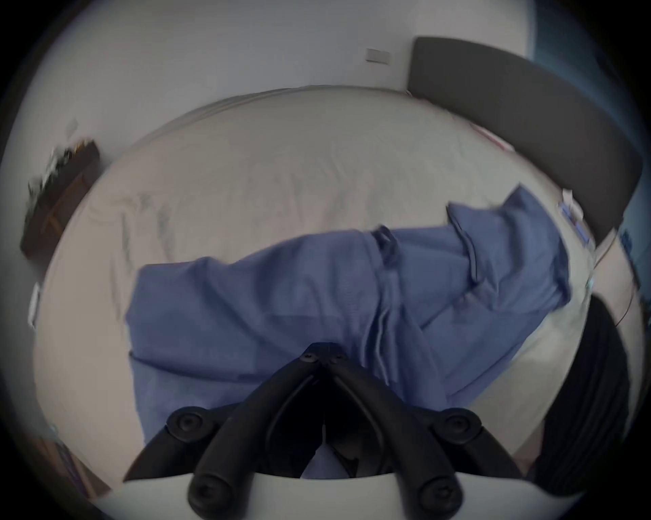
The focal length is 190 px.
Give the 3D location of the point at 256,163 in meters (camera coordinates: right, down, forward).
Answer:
(-0.102, -0.143, 0.246)

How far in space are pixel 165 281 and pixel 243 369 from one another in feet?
0.35

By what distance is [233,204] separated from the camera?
0.635 feet

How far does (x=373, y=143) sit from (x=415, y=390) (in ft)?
1.15

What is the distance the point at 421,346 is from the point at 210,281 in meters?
0.16

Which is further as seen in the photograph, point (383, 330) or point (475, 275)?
point (475, 275)

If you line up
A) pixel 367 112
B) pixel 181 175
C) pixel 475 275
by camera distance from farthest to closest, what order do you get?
pixel 367 112, pixel 181 175, pixel 475 275

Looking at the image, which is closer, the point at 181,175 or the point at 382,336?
the point at 382,336

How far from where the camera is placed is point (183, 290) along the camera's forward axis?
0.425 ft

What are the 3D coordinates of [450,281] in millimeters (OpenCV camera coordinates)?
(108, 18, 144)

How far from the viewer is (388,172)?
23.5cm

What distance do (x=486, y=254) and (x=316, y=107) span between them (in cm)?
55.8

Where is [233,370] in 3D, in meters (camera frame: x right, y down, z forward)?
(-0.063, 0.075, 0.108)

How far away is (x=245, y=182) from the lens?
217 mm

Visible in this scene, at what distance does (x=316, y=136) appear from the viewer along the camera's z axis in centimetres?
30.1

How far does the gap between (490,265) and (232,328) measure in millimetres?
240

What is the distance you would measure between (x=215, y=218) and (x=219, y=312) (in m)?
0.11

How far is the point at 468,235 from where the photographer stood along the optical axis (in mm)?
172

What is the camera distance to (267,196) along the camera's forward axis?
0.20 m

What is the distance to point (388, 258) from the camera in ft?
0.48

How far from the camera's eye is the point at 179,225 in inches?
7.02

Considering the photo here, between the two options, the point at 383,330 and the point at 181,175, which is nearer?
the point at 383,330

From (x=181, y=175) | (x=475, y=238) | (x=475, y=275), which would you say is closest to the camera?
(x=475, y=275)
